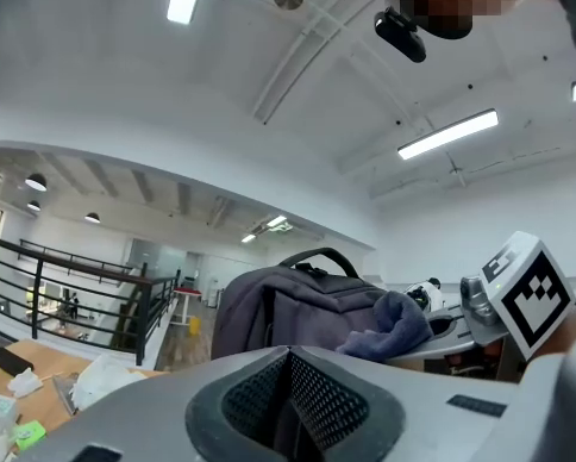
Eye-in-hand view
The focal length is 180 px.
1. Based on this photo, what's the distance between point (x=276, y=176) and the backpack located at (x=280, y=306)? (in feet) Format: JSON
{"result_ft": 8.0}
2. Can you tell how far the cloth located at (x=388, y=323) is from the camera? (in feet) Format: JSON
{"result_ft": 0.5}
3. How far does the camera sit from point (x=276, y=176)? (in feet) Format: JSON
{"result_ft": 8.1}
4. Which is closer to the camera if you compare the backpack located at (x=280, y=306) and point (x=357, y=229)? Format: JSON
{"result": "backpack located at (x=280, y=306)"}
5. Nearer to camera: point (x=304, y=239), or point (x=327, y=173)? Format: JSON
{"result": "point (x=327, y=173)"}
6. depth of point (x=375, y=155)
(in feet) Format: JSON
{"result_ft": 8.5}
7. The cloth located at (x=388, y=323) and point (x=357, y=229): distance? (in feet) Format: JSON
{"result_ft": 10.5}
